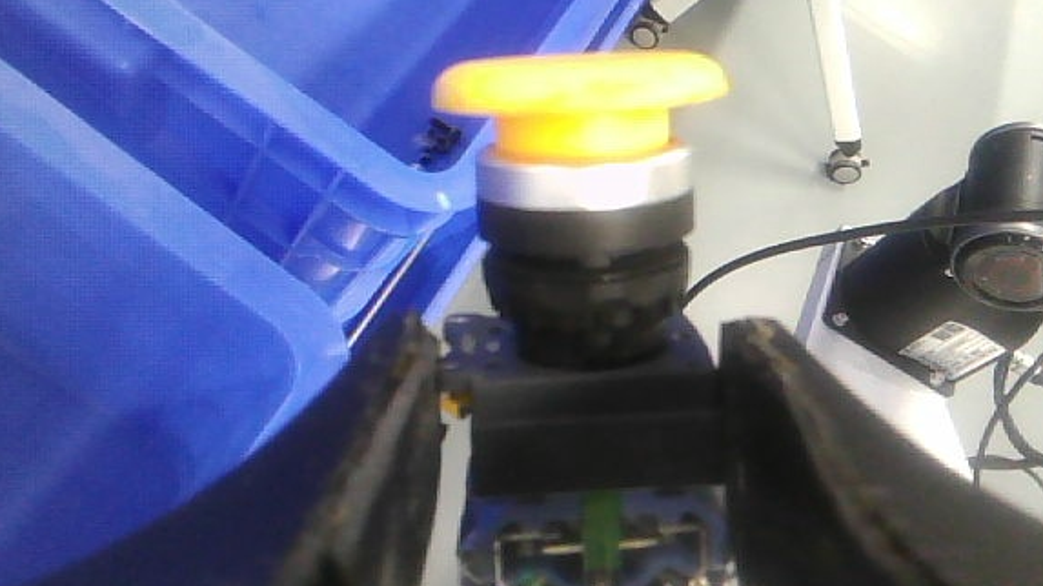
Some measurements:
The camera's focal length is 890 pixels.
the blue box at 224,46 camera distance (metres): 0.28
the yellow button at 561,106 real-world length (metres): 0.03
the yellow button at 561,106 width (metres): 0.01
